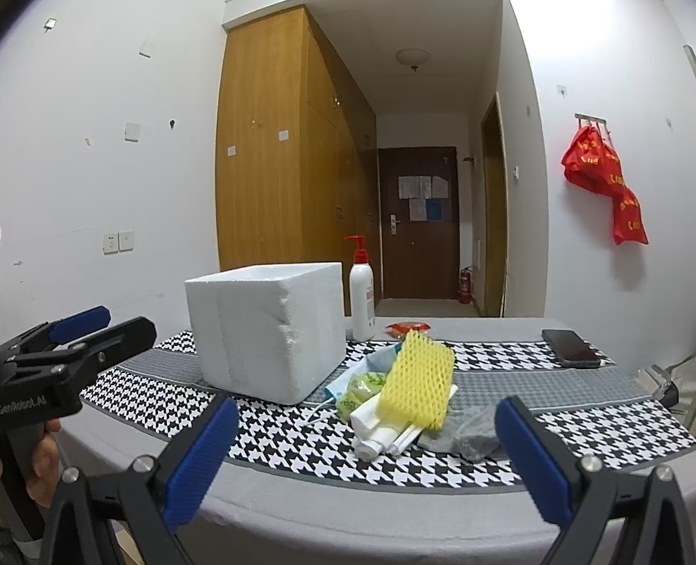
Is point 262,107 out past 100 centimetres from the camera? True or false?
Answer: True.
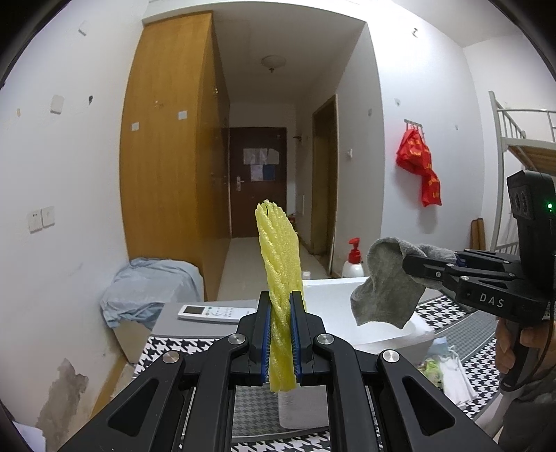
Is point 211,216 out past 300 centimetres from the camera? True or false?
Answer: False.
